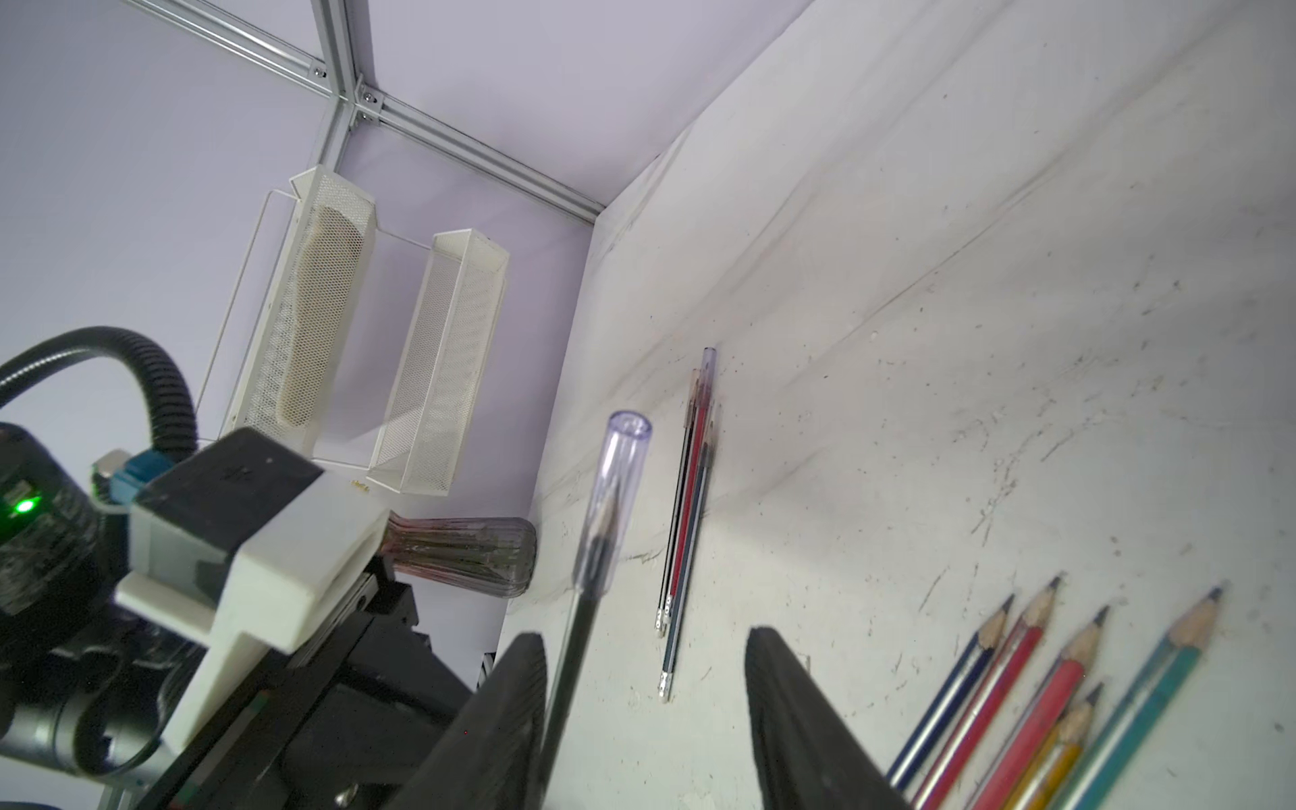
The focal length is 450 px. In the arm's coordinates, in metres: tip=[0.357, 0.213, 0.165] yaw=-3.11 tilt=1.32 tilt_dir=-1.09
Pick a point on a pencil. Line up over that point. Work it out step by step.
Pencil: pixel (1172, 662)
Going straight down, the gripper lands at: (1011, 687)
Gap right in the image ≈ 0.042 m
Gap up in the image ≈ 0.004 m
Image right, in the arm's axes = (cos(yaw), sin(yaw)) = (cos(-3.11), sin(-3.11)) = (-1.000, -0.032)
Image up, in the arm's axes = (-sin(yaw), cos(yaw)) = (0.032, -1.000)
Move = gap right * image right + gap up * image up = 0.042 * (-1.000, -0.032) + 0.004 * (0.032, -1.000) = (-0.042, -0.005) m
New position = tip + move = (0.357, 0.213) + (-0.042, -0.005) = (0.315, 0.208) m
Length of the move = sqrt((-0.042)^2 + (-0.005)^2) = 0.042 m
Already lined up (within 0.02 m)? 0.042 >= 0.02, so no
